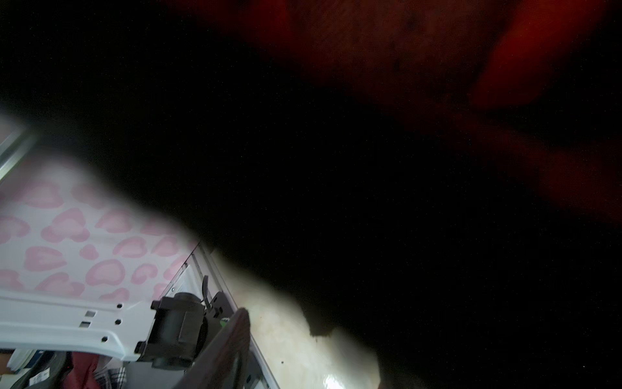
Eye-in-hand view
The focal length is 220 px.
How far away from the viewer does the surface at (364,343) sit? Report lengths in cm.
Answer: Around 27.6 cm.
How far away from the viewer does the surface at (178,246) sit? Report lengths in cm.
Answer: 60.9 cm or so.
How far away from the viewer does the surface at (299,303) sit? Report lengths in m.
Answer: It's 0.357 m away.
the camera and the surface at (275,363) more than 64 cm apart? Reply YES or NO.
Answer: NO
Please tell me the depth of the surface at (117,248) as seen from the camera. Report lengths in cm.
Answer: Somewhere near 52.8 cm.
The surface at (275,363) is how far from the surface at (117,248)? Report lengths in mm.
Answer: It comes to 476 mm.
